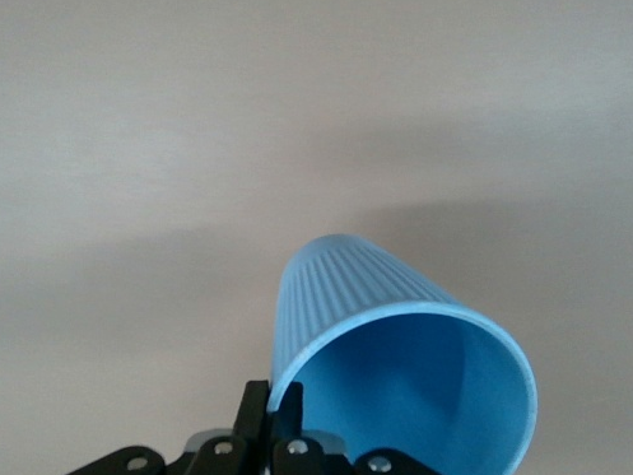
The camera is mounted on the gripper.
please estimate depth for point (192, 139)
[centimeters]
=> It's roughly 35.2 centimeters from the lens.
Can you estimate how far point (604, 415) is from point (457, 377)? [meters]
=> Straight line: 0.315 meters.
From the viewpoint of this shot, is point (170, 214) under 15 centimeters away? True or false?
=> false
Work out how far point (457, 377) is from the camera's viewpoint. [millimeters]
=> It's roughly 181 millimeters from the lens.
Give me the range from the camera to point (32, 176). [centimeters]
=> Looks like 34.8 centimeters.
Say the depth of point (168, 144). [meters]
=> It's about 0.351 meters away.
